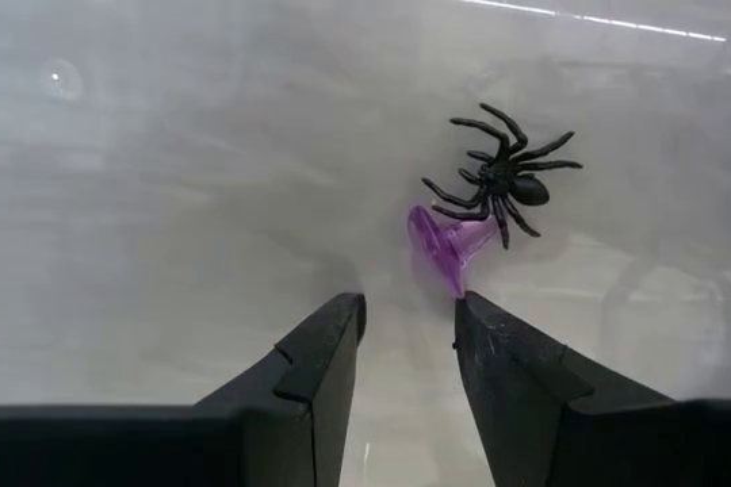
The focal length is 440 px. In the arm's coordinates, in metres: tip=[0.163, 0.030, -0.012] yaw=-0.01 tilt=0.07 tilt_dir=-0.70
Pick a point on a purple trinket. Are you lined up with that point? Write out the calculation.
Purple trinket: pixel (447, 244)
Where the gripper would land: (417, 316)
Offset right in the picture ≈ 0.005 m
Offset up in the picture ≈ 0.021 m
Picture right, in the arm's axes = (cos(yaw), sin(yaw)) = (cos(-0.01), sin(-0.01)) = (1.000, -0.010)
Picture up, in the arm's axes = (-sin(yaw), cos(yaw)) = (0.010, 1.000)
Move = offset right × picture right + offset up × picture up = 0.005 × (1.000, -0.010) + 0.021 × (0.010, 1.000) = (0.005, 0.021) m
Goal = tip + move = (0.163, 0.030) + (0.005, 0.021) = (0.168, 0.051) m
Length of the move = √(0.005² + 0.021²) = 0.022 m
Lined up (within 0.02 m)? 0.022 ≥ 0.02, so no
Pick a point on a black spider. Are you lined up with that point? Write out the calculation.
Black spider: pixel (505, 173)
Where the gripper would land: (417, 316)
Offset right in the picture ≈ 0.017 m
Offset up in the picture ≈ 0.036 m
Picture right, in the arm's axes = (cos(yaw), sin(yaw)) = (cos(-0.01), sin(-0.01)) = (1.000, -0.010)
Picture up, in the arm's axes = (-sin(yaw), cos(yaw)) = (0.010, 1.000)
Move = offset right × picture right + offset up × picture up = 0.017 × (1.000, -0.010) + 0.036 × (0.010, 1.000) = (0.017, 0.036) m
Goal = tip + move = (0.163, 0.030) + (0.017, 0.036) = (0.180, 0.066) m
Length of the move = √(0.017² + 0.036²) = 0.040 m
Lined up (within 0.02 m)? 0.040 ≥ 0.02, so no
